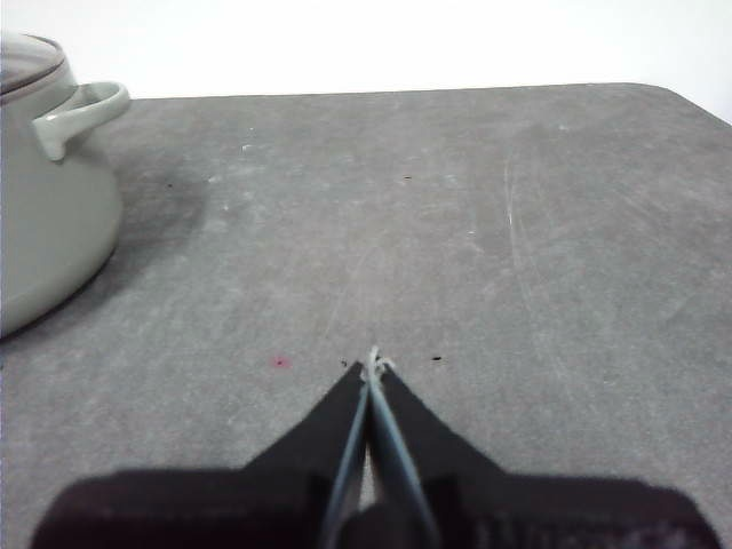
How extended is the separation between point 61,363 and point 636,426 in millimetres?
307

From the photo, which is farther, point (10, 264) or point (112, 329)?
point (112, 329)

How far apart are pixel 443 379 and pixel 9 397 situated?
23.0cm

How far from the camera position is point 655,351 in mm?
291

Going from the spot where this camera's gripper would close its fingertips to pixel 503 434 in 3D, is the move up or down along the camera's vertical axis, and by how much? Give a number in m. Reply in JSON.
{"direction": "down", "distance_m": 0.048}

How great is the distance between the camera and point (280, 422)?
0.841 feet

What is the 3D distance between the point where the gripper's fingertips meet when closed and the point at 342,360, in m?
0.169

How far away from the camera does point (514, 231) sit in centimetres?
40.0

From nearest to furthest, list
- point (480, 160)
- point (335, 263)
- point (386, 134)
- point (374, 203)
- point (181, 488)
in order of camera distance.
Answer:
1. point (181, 488)
2. point (335, 263)
3. point (374, 203)
4. point (480, 160)
5. point (386, 134)

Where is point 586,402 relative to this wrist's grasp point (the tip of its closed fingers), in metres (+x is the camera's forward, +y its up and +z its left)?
(0.139, -0.036, -0.106)

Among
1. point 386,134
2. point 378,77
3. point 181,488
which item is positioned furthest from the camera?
point 378,77

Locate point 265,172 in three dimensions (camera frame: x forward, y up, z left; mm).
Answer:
(502, 98, 106)

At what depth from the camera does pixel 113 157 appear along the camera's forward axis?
53.8cm

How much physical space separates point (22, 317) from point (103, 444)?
0.332ft

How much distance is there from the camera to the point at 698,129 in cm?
56.4

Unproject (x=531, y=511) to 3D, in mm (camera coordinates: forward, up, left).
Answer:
(53, -25, -16)

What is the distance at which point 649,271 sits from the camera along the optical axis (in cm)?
35.2

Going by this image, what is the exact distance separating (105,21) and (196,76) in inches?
4.72

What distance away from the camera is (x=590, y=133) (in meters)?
0.565

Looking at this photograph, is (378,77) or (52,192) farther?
(378,77)

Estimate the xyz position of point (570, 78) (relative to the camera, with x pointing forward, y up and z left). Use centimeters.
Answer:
(70.4, 26.4, -26.5)

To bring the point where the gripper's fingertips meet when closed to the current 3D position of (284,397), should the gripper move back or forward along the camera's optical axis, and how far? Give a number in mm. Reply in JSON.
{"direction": "forward", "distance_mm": 146}

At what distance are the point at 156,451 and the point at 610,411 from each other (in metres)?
0.221

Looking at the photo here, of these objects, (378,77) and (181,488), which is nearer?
(181,488)

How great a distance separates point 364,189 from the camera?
1.531 ft

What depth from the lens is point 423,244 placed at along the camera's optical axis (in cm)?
38.9

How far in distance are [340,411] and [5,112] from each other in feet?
0.879
